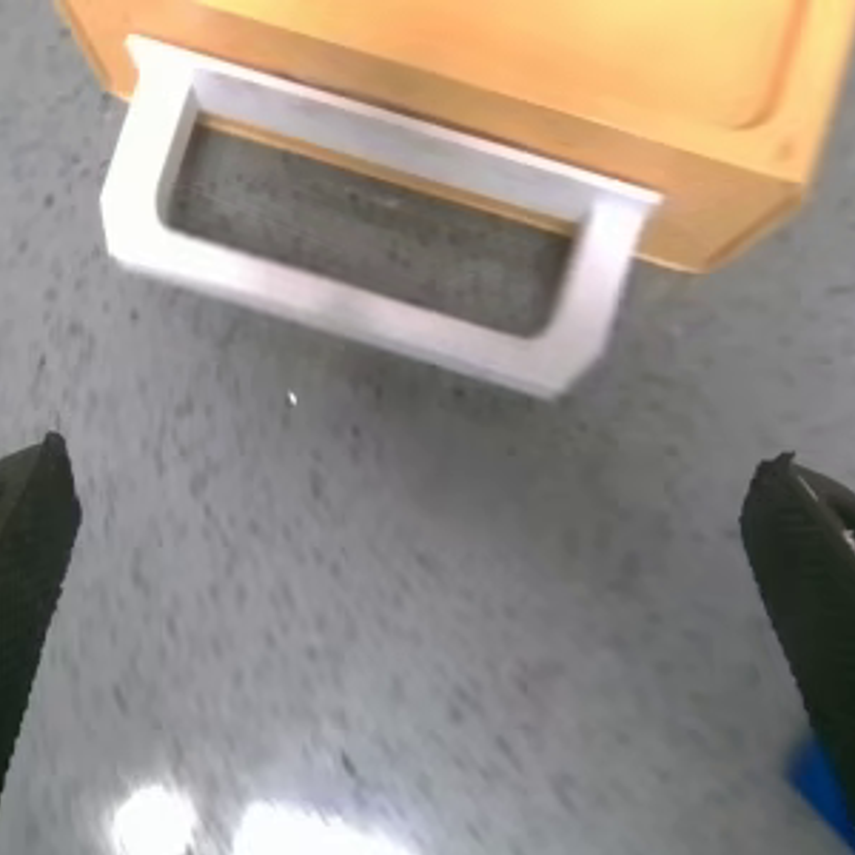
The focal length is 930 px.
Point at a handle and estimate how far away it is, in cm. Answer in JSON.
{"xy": [189, 86], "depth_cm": 25.7}
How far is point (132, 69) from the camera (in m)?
0.270
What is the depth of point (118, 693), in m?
0.296
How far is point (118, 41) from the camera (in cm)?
25.4
